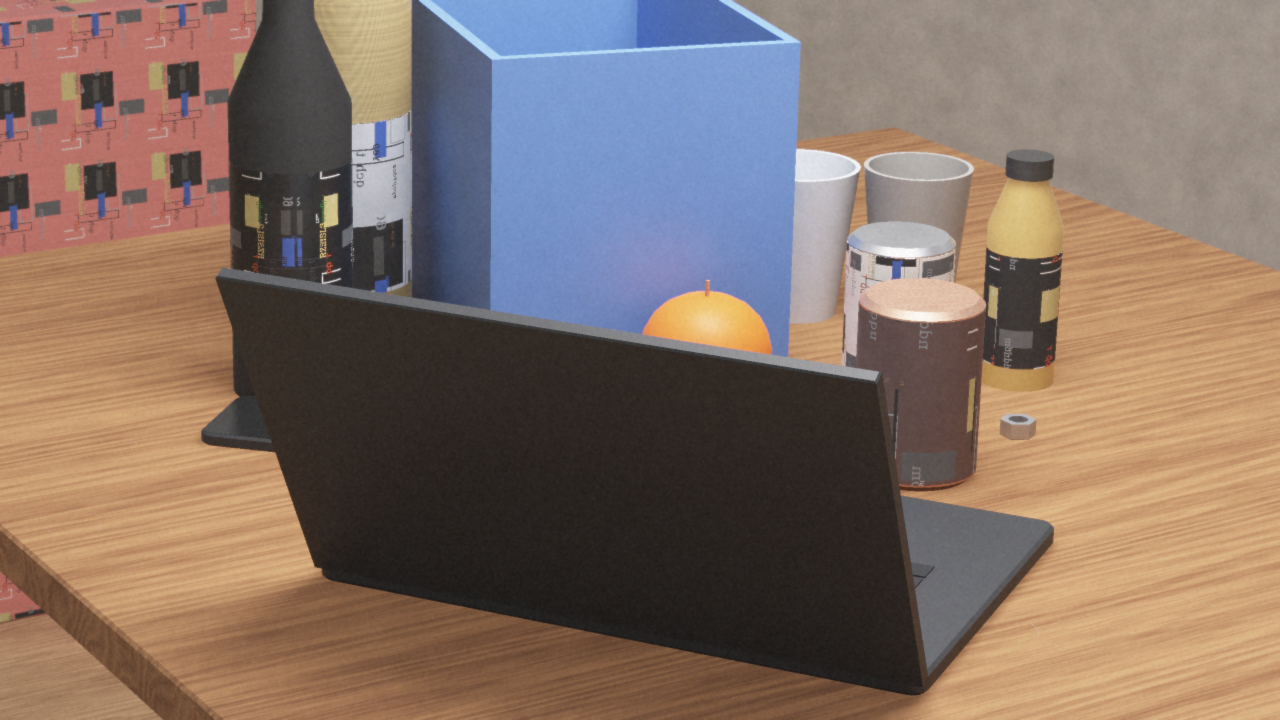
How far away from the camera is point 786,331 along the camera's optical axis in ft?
6.603

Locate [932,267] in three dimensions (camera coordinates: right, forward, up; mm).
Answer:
(175, 1878, 55)

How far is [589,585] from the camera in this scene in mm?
1602

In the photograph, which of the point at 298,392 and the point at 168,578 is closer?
the point at 298,392

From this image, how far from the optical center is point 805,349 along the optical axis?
207.4cm

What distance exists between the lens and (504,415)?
153.0 cm

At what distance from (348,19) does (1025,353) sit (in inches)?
18.84

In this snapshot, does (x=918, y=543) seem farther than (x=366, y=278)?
No

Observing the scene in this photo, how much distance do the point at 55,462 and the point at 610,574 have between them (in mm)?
421

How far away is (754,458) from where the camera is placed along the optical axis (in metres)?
1.481

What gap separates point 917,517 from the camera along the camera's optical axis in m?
1.760

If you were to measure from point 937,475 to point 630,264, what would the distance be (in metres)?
0.259

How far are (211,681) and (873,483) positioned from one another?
1.158 feet

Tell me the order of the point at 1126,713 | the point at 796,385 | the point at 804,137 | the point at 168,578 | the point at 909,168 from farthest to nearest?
1. the point at 804,137
2. the point at 909,168
3. the point at 168,578
4. the point at 1126,713
5. the point at 796,385

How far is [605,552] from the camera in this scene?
1.577 m

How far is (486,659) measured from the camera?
1.594 metres

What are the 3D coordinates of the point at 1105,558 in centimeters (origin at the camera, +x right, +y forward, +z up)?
(25.9, 174.0, -11.0)
